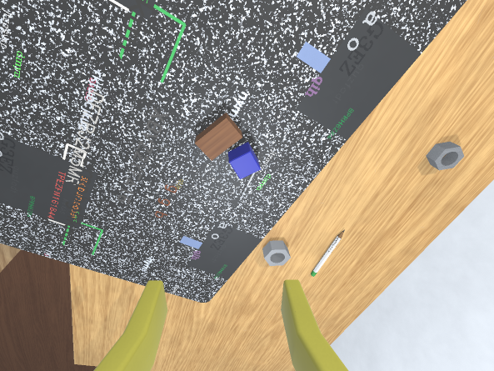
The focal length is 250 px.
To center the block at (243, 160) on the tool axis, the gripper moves 2.0 cm right and 0.4 cm up.
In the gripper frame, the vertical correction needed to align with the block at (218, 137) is 3.2 cm up.
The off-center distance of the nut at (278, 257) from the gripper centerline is 8.8 cm right.
